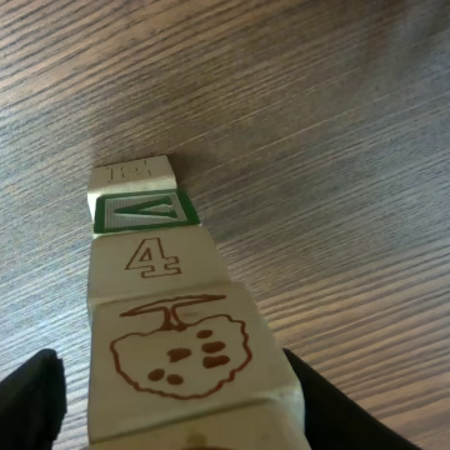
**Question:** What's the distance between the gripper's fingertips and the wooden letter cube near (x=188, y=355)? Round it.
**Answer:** About 1 in.

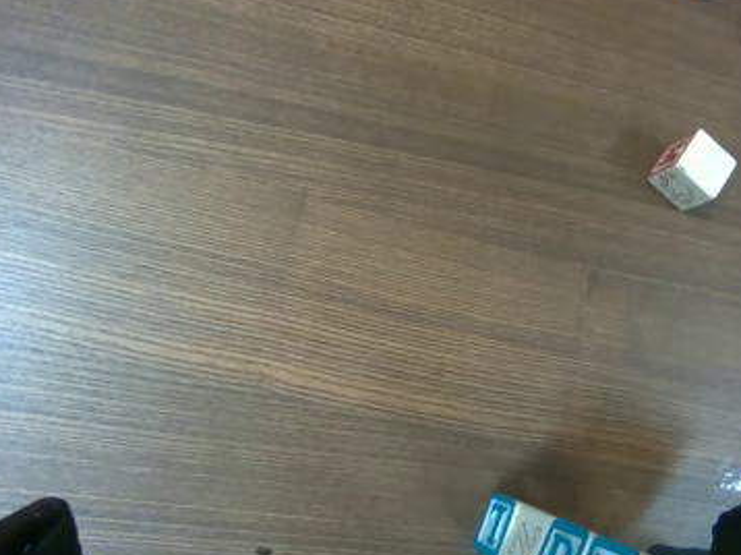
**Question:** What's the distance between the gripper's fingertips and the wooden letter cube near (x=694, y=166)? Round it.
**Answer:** About 13 in.

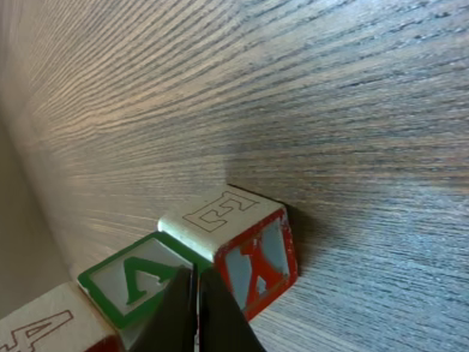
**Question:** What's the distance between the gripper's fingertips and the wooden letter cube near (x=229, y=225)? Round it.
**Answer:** About 1 in.

